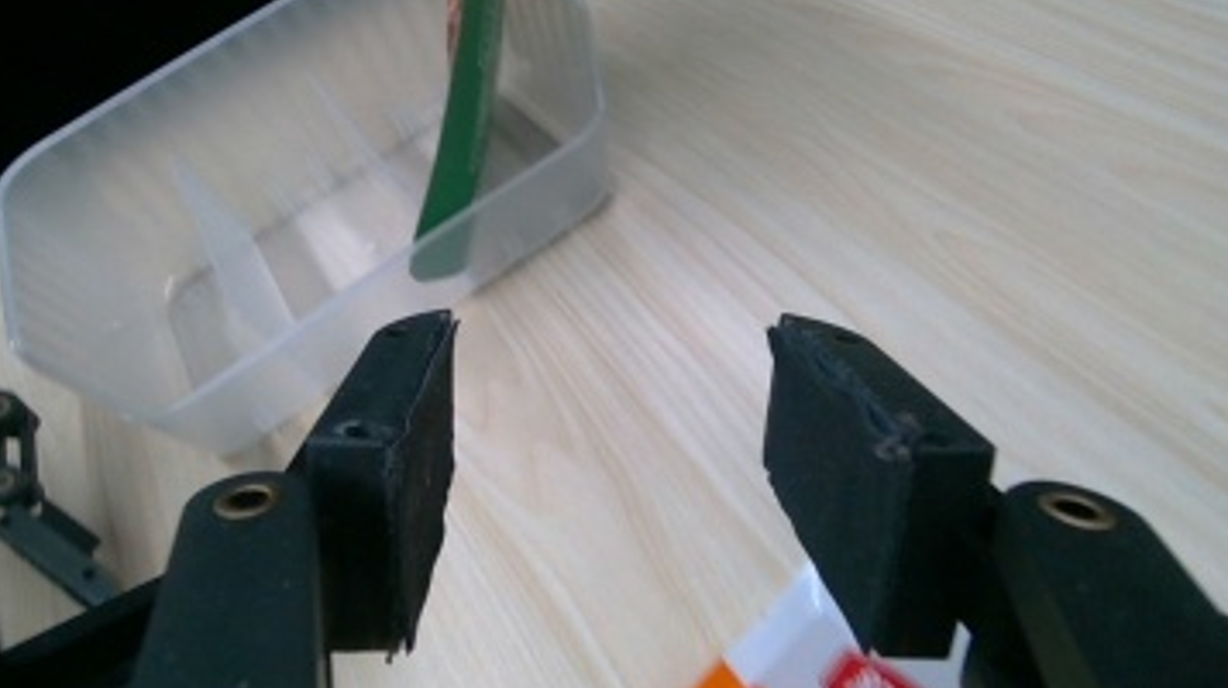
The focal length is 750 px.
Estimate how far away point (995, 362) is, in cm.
25.1
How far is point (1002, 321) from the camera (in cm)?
25.8
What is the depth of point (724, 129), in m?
0.350
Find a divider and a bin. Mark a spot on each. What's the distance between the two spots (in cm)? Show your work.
Divider: at (235, 266), depth: about 37.4 cm
Bin: at (159, 245), depth: about 37.2 cm
Difference across the image: about 3.9 cm
Depth difference = 37.4 - 37.2 = 0.2 cm
Straight-line distance = sqrt(difference across the image^2 + depth difference^2) = sqrt(3.9^2 + 0.2^2) = 3.9 cm
